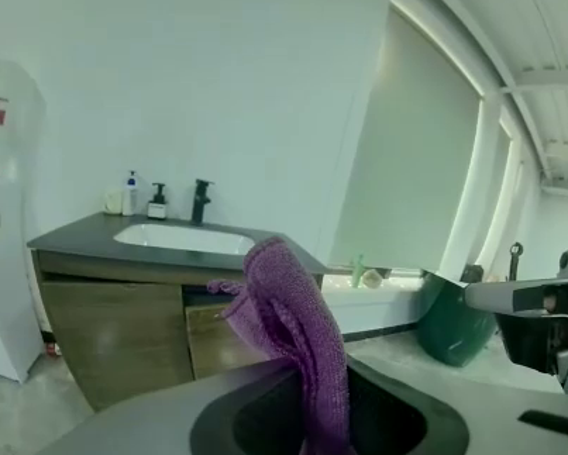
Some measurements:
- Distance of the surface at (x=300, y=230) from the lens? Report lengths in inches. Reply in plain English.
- From where the picture was taken, the surface at (x=300, y=230) is about 44.2 in away.
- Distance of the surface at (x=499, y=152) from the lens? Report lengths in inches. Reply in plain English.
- From where the picture was taken, the surface at (x=499, y=152) is about 70.9 in away.
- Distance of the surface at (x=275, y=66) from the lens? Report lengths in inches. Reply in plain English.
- From where the picture was taken, the surface at (x=275, y=66) is about 35.4 in away.
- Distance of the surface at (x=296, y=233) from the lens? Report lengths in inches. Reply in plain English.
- From where the picture was taken, the surface at (x=296, y=233) is about 44.1 in away.
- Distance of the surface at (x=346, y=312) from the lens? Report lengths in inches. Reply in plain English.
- From where the picture was taken, the surface at (x=346, y=312) is about 53.5 in away.
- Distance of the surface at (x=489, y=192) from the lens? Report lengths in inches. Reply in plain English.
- From where the picture was taken, the surface at (x=489, y=192) is about 74.3 in away.
